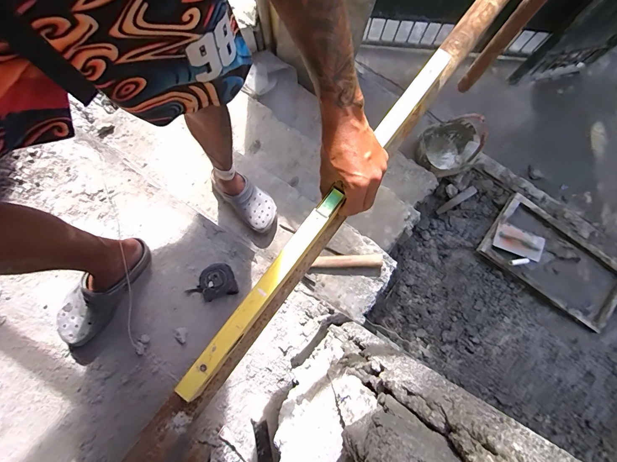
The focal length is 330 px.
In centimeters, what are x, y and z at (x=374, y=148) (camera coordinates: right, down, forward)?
(8.3, -10.4, 41.7)

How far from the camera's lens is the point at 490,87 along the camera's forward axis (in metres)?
2.102

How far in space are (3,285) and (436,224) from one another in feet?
5.890

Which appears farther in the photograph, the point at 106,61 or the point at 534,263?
the point at 534,263

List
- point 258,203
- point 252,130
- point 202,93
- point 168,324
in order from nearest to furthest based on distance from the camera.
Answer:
point 202,93 → point 168,324 → point 258,203 → point 252,130

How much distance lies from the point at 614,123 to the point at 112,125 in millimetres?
2757

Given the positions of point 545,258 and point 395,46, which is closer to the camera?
point 545,258

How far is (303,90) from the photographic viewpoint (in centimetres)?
175.3

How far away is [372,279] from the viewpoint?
1.096 m

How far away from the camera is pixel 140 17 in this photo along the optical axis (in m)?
0.432

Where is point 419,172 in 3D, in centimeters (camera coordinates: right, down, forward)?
(55.6, -29.2, 165.6)

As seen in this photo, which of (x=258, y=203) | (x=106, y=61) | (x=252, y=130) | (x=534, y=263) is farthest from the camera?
(x=534, y=263)

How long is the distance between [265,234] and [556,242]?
1608 mm

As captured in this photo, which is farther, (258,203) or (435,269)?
(435,269)

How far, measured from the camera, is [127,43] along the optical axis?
0.447 m

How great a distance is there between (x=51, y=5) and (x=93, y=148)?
61.6cm

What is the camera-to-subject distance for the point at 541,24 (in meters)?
1.843

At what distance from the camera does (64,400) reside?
77.3 cm

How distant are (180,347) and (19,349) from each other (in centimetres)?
38.0

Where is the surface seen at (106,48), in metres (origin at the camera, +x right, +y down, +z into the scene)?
(-0.268, -0.243, 0.438)

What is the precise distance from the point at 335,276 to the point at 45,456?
33.47 inches

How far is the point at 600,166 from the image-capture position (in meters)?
1.986

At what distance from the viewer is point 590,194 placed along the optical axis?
194.5cm
